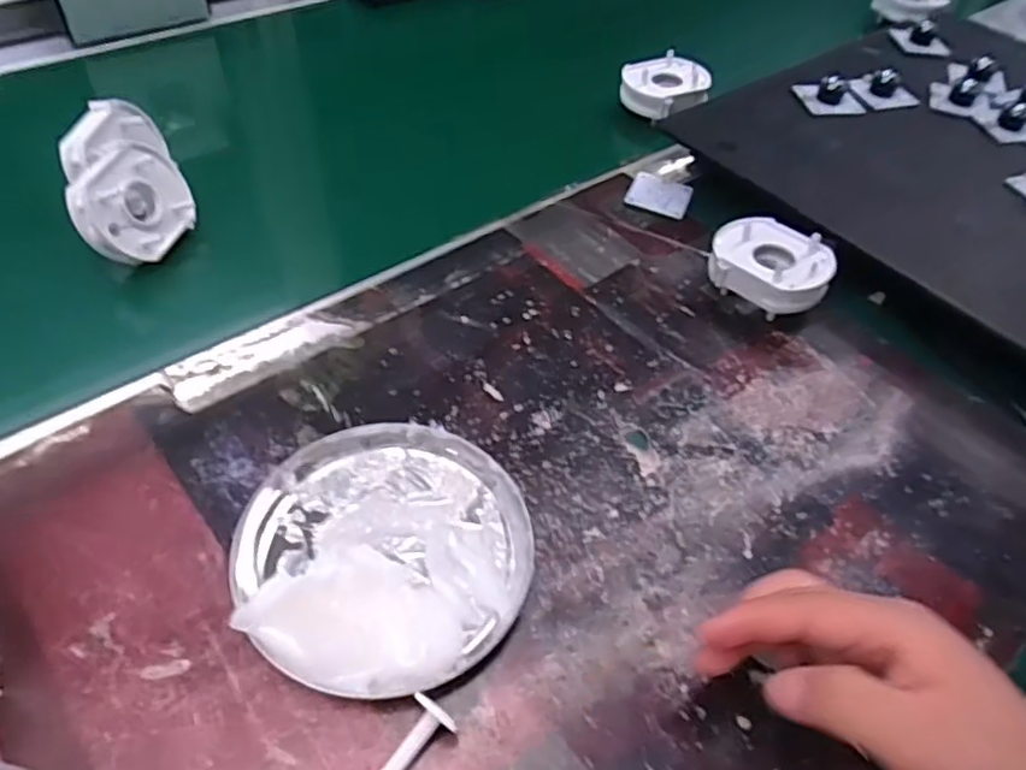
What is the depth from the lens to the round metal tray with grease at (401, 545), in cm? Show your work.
Edge pixels: (228, 560), (534, 560)
True size across the view ≈ 13.6 cm
Size in the image = 534 - 228 = 306 px
Focal length ≈ 710 px
Depth = focal length × true size / size in the image = 710 × 13.6 / 306 = 31.6 cm
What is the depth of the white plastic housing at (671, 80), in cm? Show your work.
Edge pixels: (620, 103), (710, 73)
True size across the view ≈ 7.9 cm
Size in the image = √((710 - 620)² + (103 - 73)²) = 95 px
Depth = focal length × true size / size in the image = 710 × 7.9 / 95 = 59.0 cm
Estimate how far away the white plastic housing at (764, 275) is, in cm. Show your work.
Edge pixels: (707, 266), (837, 266)
True size across the view ≈ 8.2 cm
Size in the image = 837 - 707 = 130 px
Depth = focal length × true size / size in the image = 710 × 8.2 / 130 = 44.8 cm
